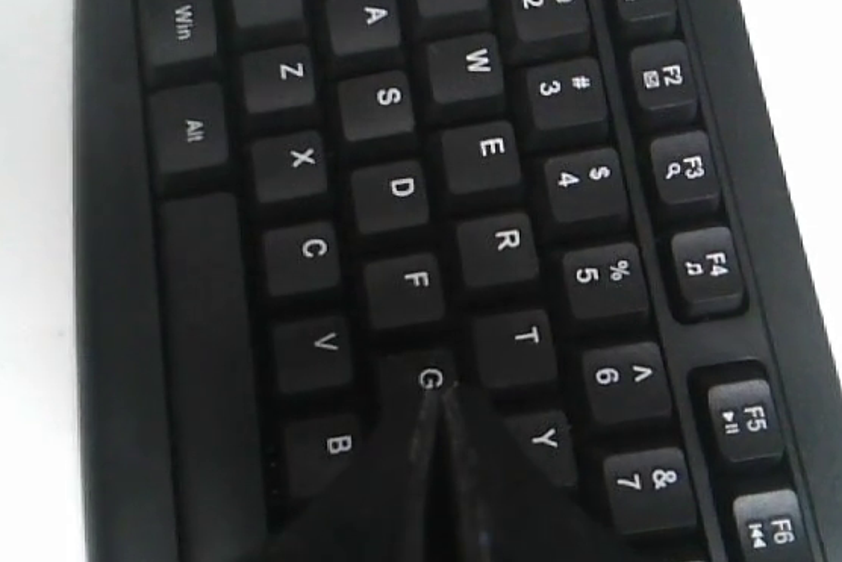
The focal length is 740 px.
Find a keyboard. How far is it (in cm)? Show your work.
Position in the image: (471, 159)
Edges: (77, 299), (815, 299)
Size in the image = 815 - 77 = 738 px
Physical size ~ 14.4 cm
Distance = focal length * physical size / size in the image = 740 * 14.4 / 738 = 14.4 cm
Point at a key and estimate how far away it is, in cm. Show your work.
Position in the image: (647, 482)
Edges: (608, 500), (691, 488)
Size in the image = sqrt((691 - 608)**2 + (500 - 488)**2) = 84 px
Physical size ~ 1.4 cm
Distance = focal length * physical size / size in the image = 740 * 1.4 / 84 = 12.3 cm
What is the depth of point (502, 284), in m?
0.141
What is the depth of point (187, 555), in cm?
13.8
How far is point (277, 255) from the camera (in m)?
0.145
